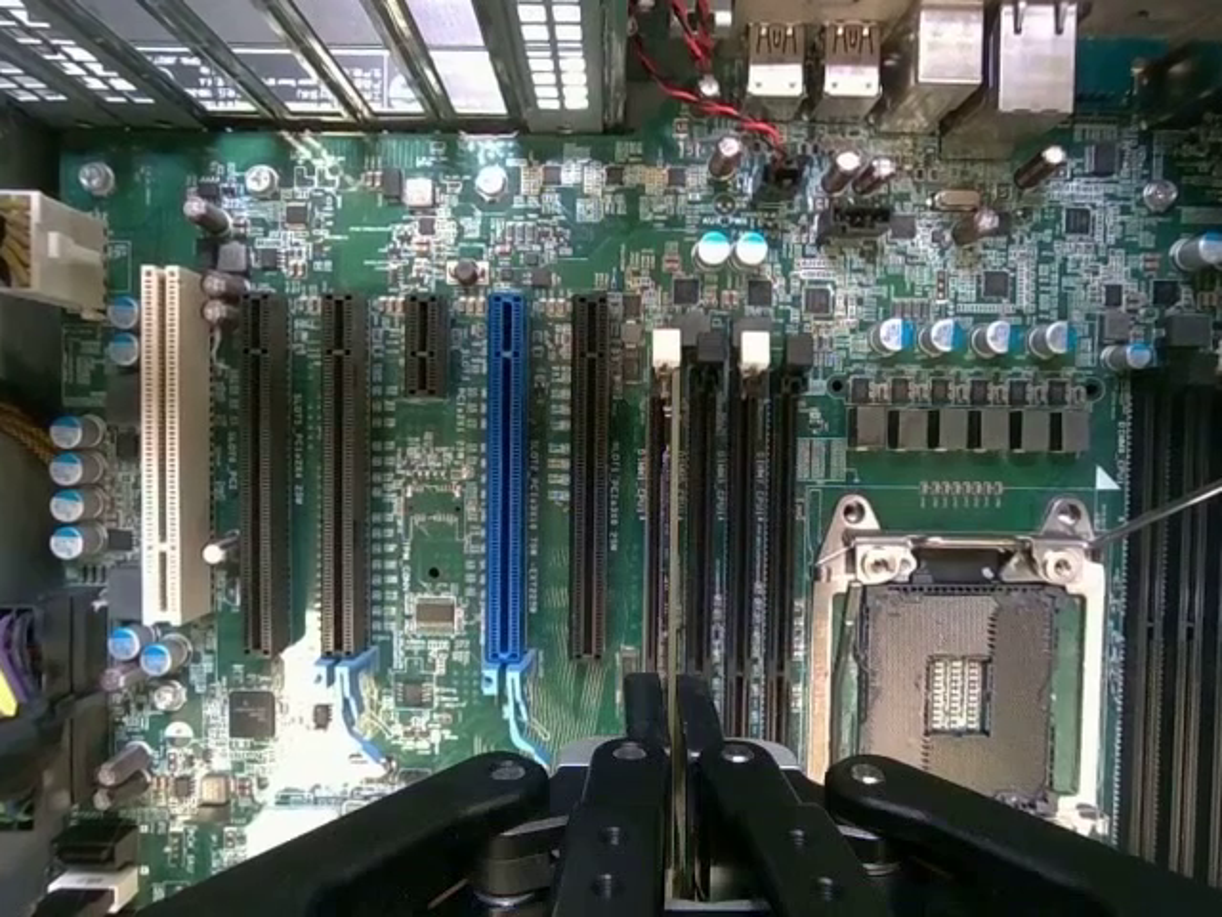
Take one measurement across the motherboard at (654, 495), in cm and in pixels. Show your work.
Physical size ≈ 26.4 cm
Edges: (104, 517), (1127, 477)
Size in the image = √((1127 − 104)² + (517 − 477)²) = 1024 px
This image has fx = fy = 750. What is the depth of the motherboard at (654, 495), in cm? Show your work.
Distance from the camera = focal length × physical size / size in the image = 750 × 26.4 / 1024 = 19.3 cm
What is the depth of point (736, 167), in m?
0.189
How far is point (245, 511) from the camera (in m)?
0.187
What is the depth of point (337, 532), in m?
0.190
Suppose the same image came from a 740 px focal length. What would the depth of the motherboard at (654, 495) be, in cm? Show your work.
Distance from the camera = focal length × physical size / size in the image = 740 × 26.4 / 1024 = 19.1 cm
